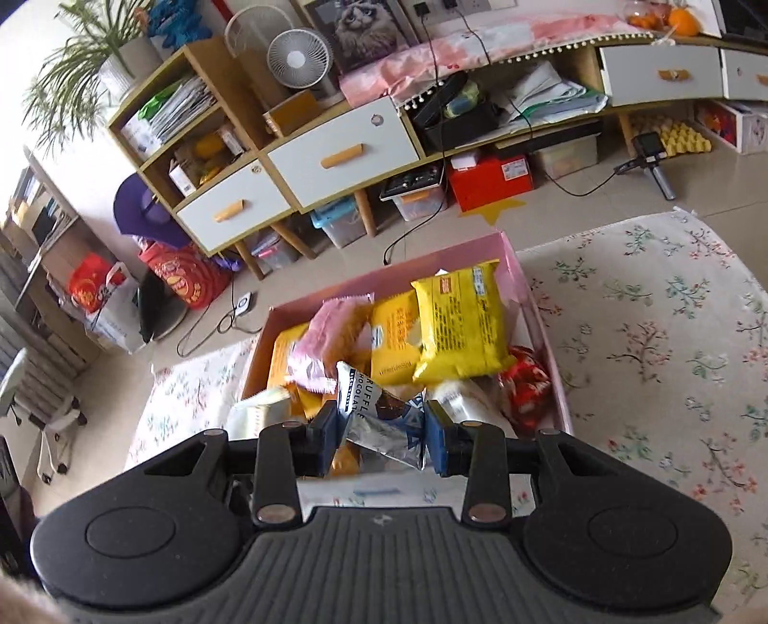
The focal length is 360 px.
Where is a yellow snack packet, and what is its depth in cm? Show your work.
Location: (460, 304)
Endpoints: (421, 327), (503, 316)
Size in pixels = √((503 − 421)² + (327 − 316)²) = 83 px
Actual size ≈ 5.1 cm
Distance from the camera = focal length × actual size ÷ size in pixels = 360 × 5.1 ÷ 83 = 22.1 cm
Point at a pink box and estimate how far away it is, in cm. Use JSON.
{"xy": [390, 280], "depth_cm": 33.3}
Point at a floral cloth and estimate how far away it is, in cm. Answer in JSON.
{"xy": [654, 315], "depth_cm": 22.1}
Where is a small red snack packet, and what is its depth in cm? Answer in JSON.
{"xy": [526, 384], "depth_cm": 20.6}
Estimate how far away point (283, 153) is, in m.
0.846
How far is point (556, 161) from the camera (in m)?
0.836
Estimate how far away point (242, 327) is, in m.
1.091
